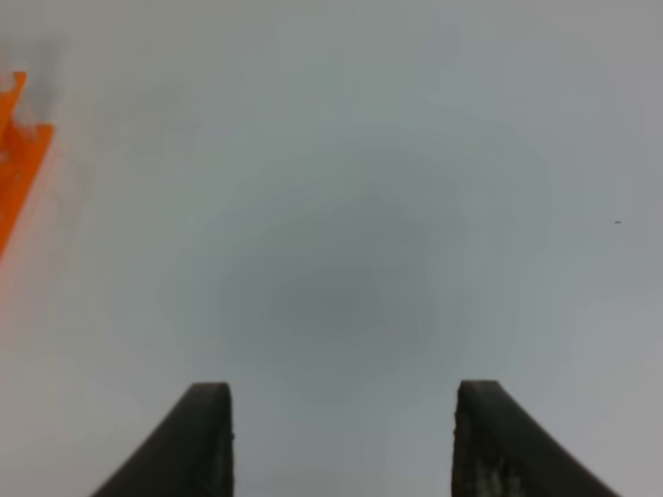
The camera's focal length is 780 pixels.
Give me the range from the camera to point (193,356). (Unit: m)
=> Maybe 0.437 m.
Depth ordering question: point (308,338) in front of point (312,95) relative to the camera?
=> yes
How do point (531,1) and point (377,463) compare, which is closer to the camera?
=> Point (377,463) is in front.
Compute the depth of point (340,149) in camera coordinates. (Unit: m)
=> 0.533 m, roughly.
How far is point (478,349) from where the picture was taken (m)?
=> Depth: 0.428 m.
